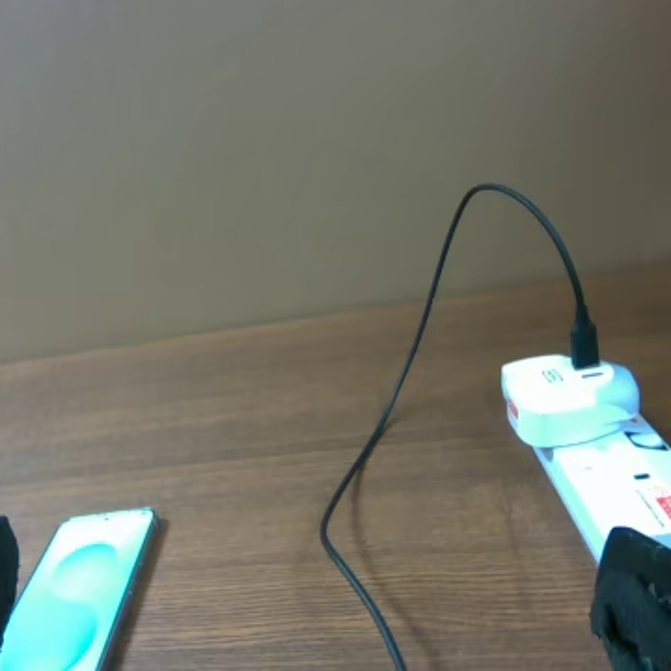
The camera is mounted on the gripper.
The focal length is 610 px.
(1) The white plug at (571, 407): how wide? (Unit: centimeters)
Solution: Probably around 5.1cm.
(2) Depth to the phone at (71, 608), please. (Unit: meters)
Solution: Looks like 0.331m.
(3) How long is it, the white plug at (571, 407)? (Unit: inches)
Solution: 2.8in or so.
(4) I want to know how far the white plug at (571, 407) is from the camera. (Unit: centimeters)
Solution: It's about 33.2cm away.
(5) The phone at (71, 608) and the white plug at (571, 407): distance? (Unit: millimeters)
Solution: About 297mm apart.
